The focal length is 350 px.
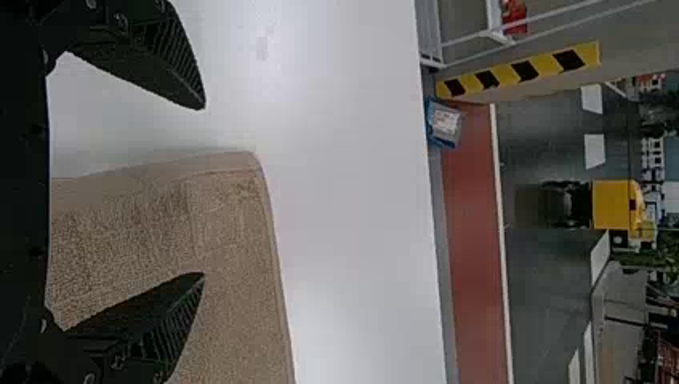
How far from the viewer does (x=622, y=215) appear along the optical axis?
11.921ft

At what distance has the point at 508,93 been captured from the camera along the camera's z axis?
2232 mm

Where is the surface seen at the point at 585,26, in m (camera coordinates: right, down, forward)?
(1.083, -0.725, 1.513)

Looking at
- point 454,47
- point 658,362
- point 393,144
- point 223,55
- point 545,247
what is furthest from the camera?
point 658,362

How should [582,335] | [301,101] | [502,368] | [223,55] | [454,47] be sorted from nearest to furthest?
[223,55]
[301,101]
[454,47]
[502,368]
[582,335]

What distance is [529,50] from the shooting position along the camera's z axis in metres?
1.676

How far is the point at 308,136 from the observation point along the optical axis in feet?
1.025

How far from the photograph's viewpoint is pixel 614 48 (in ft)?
4.839

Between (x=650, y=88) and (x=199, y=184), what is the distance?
14.354m

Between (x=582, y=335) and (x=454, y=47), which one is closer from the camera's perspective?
(x=454, y=47)

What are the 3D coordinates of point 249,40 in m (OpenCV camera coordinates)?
(-0.072, -0.119, 0.273)

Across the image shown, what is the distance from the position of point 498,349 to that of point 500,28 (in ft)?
7.724

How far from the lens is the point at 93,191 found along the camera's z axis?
19.2 centimetres

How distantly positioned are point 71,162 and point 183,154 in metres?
0.062

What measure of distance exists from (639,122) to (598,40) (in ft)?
41.069

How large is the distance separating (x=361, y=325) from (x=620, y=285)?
8.853 meters

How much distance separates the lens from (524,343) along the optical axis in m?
3.110

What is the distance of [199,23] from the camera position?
0.806 feet

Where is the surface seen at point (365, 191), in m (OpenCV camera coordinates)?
(0.027, 0.001, 0.366)

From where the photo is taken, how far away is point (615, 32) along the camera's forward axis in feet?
4.778

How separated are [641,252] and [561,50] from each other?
722.8 centimetres

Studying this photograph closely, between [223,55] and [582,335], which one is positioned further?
[582,335]

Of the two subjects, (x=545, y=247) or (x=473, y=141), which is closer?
(x=473, y=141)
